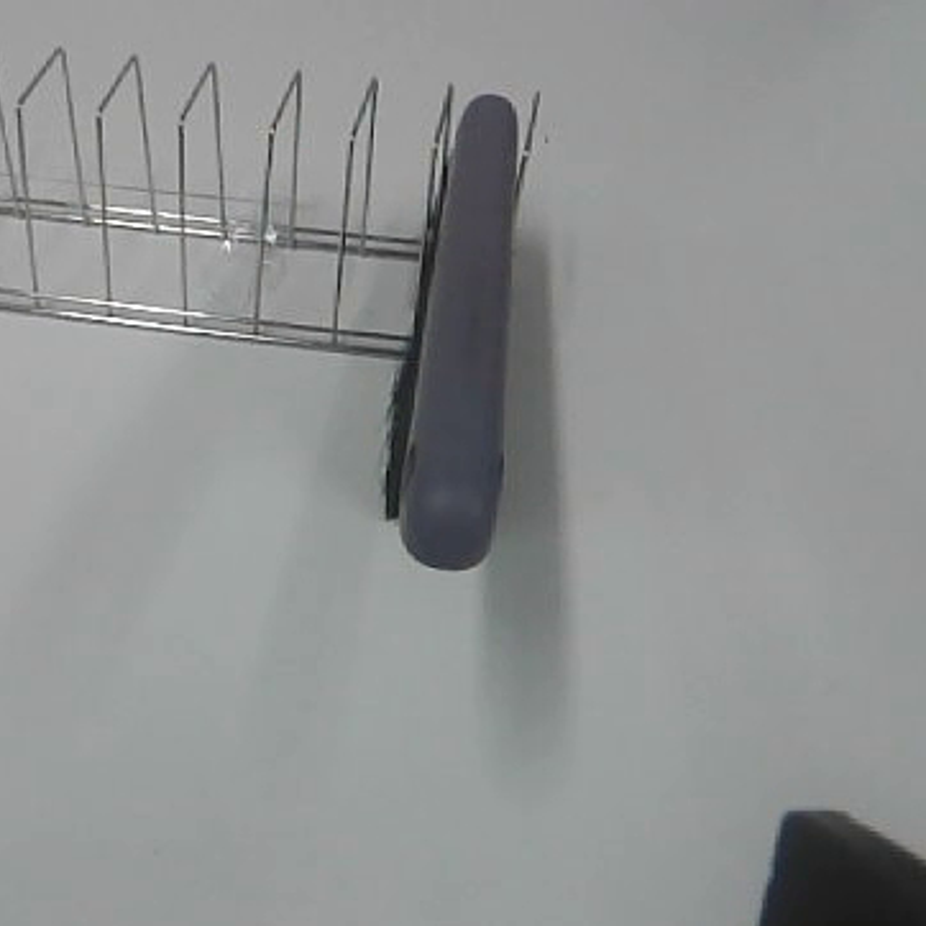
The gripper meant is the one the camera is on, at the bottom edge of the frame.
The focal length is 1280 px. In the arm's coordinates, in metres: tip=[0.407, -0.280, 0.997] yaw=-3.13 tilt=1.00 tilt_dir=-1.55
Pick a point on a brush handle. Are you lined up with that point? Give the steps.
Brush handle: pixel (456, 441)
Spot straight below the gripper: below the picture
Error right in the picture: about 0.053 m
Error up in the picture: about 0.194 m
Picture right, in the arm's axes = (cos(yaw), sin(yaw)) = (cos(-3.13), sin(-3.13)) = (-1.000, -0.012)
Picture up, in the arm's axes = (-sin(yaw), cos(yaw)) = (0.012, -1.000)
Move = error right * picture right + error up * picture up = 0.053 * (-1.000, -0.012) + 0.194 * (0.012, -1.000) = (-0.051, -0.195) m
Target = tip + move = (0.407, -0.280) + (-0.051, -0.195) = (0.356, -0.475) m
Length of the move = sqrt((-0.051)^2 + (-0.195)^2) = 0.202 m
Lined up (within 0.02 m)? 0.202 >= 0.02, so no
